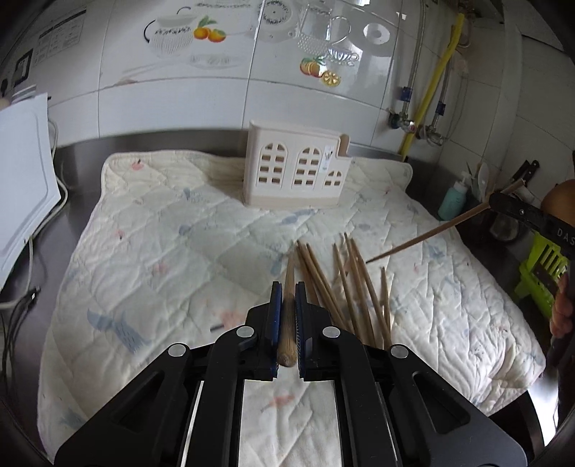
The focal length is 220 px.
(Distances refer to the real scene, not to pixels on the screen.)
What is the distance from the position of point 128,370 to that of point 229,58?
500 mm

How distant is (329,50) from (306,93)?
12.0cm

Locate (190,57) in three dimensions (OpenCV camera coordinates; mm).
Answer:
(-190, -334, 293)

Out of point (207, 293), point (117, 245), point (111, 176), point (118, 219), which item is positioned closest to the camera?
point (207, 293)

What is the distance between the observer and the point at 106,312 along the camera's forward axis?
165 mm

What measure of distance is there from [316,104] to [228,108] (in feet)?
0.62

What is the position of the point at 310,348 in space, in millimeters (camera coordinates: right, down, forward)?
(7, 40, 70)

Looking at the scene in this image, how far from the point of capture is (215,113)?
384 millimetres

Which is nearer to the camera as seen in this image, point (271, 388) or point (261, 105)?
point (271, 388)

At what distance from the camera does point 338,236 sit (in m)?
0.36

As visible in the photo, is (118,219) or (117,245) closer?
(117,245)

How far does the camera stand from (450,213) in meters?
0.53

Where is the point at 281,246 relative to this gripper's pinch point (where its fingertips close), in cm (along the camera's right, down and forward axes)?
(-1.1, -1.4, 18.1)

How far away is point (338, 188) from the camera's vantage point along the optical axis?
16.61 inches

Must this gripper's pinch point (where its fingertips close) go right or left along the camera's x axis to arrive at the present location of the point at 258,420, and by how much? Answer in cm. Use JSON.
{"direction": "left", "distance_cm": 2.5}

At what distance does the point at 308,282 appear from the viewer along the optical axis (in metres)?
0.26

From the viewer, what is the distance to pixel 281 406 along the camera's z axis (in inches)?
5.63

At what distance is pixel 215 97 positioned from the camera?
364 mm

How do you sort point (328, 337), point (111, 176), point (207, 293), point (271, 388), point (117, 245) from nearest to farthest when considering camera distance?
point (328, 337) < point (271, 388) < point (207, 293) < point (117, 245) < point (111, 176)

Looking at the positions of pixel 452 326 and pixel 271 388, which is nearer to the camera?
pixel 271 388

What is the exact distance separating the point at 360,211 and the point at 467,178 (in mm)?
377

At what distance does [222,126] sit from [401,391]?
0.48 metres

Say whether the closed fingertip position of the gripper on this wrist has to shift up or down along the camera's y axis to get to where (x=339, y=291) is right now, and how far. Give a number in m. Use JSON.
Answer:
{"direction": "down", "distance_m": 0.038}

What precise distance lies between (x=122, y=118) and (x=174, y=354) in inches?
19.03

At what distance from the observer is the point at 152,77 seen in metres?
0.29

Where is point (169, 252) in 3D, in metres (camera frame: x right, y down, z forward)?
(-0.158, 0.026, 0.259)

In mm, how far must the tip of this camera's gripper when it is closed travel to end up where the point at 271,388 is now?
104
